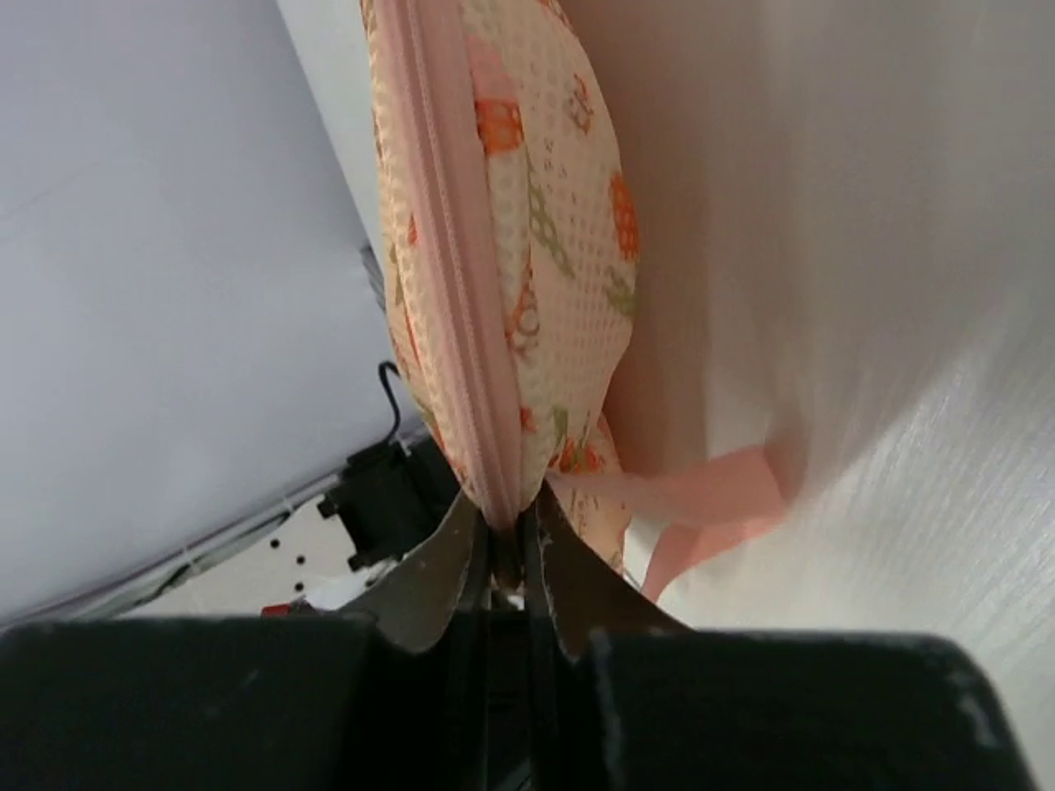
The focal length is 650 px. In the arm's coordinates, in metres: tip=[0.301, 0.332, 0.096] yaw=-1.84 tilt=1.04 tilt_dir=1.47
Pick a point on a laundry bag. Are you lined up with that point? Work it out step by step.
Laundry bag: pixel (511, 223)
Spot straight below the gripper: (771, 347)
Error right in the picture: about -0.014 m
Error up in the picture: about 0.066 m
Picture right, in the arm's axes = (cos(yaw), sin(yaw)) = (cos(-1.84), sin(-1.84)) = (-0.266, -0.964)
Picture up, in the arm's axes = (-sin(yaw), cos(yaw)) = (0.964, -0.266)
Move = error right * picture right + error up * picture up = -0.014 * (-0.266, -0.964) + 0.066 * (0.964, -0.266) = (0.067, -0.004) m
Goal = tip + move = (0.301, 0.332) + (0.067, -0.004) = (0.368, 0.328) m
Length of the move = sqrt(0.067^2 + (-0.004)^2) = 0.067 m
Lined up (within 0.02 m)? 0.067 >= 0.02, so no
